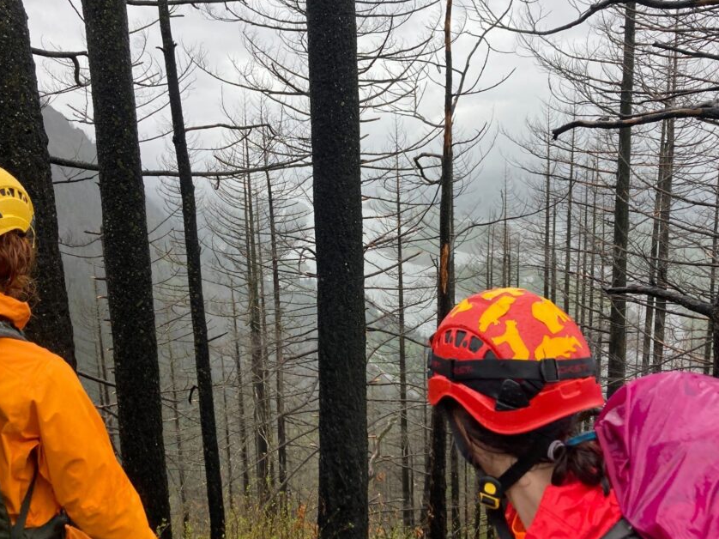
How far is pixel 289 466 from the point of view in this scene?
883 inches

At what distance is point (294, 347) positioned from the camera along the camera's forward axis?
20560 mm

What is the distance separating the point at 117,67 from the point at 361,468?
4.23 meters

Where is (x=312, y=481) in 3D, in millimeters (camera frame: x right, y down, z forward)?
(-2578, 11749, 27175)

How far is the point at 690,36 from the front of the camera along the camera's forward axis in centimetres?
549

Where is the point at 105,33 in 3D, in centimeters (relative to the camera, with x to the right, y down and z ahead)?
(-231, -214, 465)

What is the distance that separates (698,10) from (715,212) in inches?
399

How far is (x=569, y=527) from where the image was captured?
1.04 m

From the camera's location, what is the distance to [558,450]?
4.12ft

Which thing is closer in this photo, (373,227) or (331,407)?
(331,407)

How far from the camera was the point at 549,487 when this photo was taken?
1.15m

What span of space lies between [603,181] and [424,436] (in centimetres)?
1161

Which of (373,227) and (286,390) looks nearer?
(373,227)

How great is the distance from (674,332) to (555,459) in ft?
47.8

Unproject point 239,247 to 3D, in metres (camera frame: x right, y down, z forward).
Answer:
(-4.50, -0.81, 18.83)

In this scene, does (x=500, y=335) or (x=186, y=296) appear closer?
(x=500, y=335)

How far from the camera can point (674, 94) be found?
4.17 metres

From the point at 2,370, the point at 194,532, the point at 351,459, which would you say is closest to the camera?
the point at 2,370

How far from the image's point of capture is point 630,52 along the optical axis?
8459 millimetres

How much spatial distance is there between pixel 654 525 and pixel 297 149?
8.89 m

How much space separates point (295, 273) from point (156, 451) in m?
5.54

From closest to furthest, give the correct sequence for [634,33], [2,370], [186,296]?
[2,370] → [634,33] → [186,296]

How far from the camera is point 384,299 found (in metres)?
16.0
